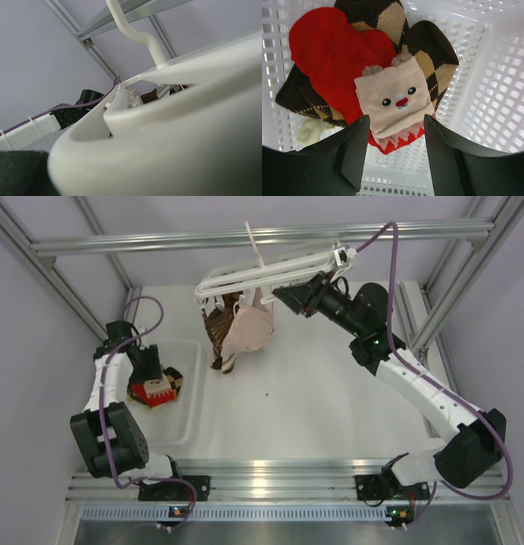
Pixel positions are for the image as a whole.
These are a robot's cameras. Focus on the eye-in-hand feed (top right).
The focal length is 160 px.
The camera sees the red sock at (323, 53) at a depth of 150 millimetres.
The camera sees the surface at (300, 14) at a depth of 149 millimetres.
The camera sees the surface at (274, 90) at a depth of 138 millimetres.
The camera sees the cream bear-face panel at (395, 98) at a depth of 171 millimetres.
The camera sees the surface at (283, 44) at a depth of 137 millimetres.
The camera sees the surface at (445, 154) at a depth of 83 millimetres.
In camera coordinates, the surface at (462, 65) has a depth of 214 millimetres.
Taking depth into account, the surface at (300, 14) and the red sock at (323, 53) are 43 millimetres apart.
